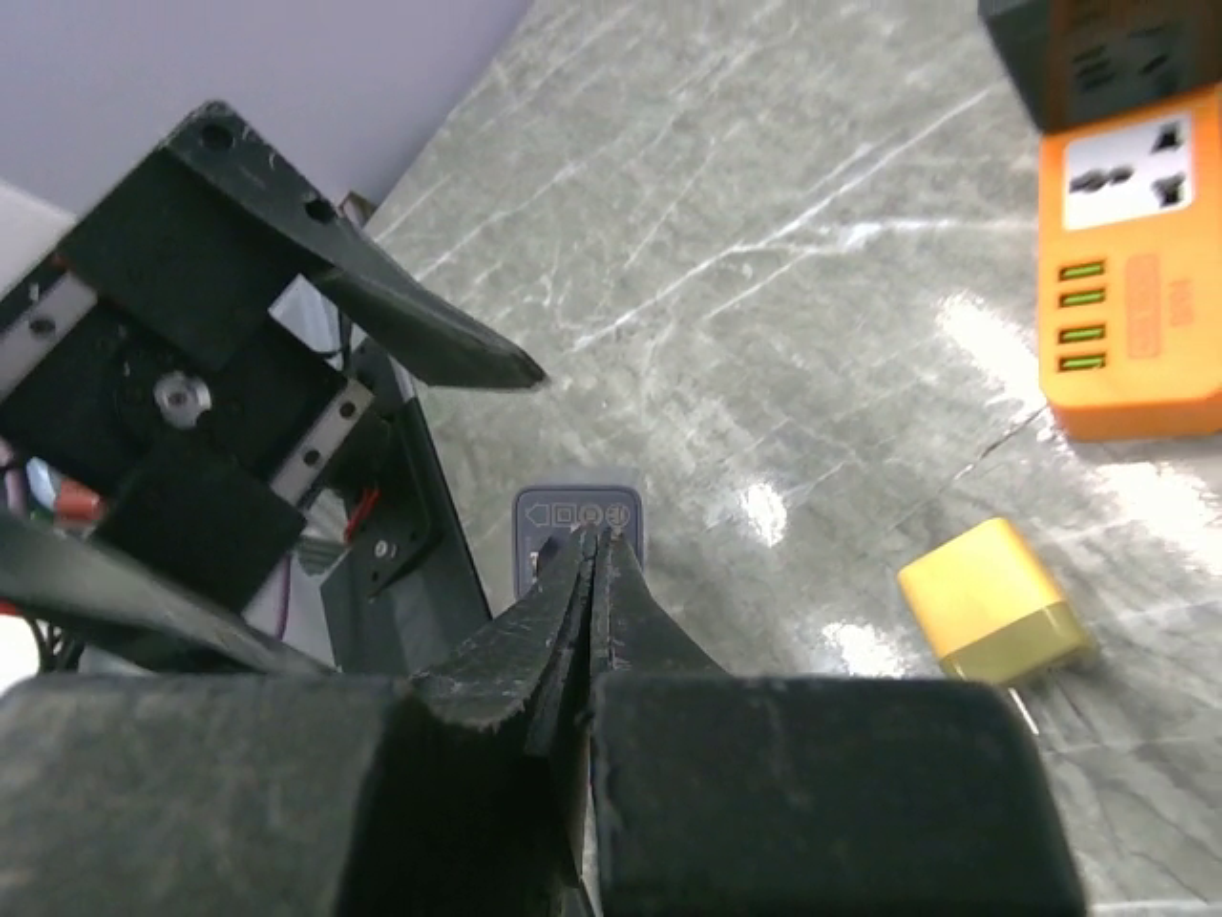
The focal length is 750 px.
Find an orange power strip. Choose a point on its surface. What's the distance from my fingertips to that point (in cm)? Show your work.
Where the fingertips would meet: at (598, 547), depth ≈ 14.9 cm
Orange power strip: at (1131, 182), depth ≈ 23.3 cm
Forward = object depth - fingertip depth = 23.3 - 14.9 = 8.4 cm
Right of the fingertips ≈ 16.4 cm
Down from the fingertips ≈ -10.4 cm
Straight-line distance = √(forward² + right² + down²) = √(8.4² + 16.4² + (-10.4)²) = 21.2 cm
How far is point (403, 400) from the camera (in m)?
0.510
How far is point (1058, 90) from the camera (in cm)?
23.5
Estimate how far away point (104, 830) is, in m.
0.030
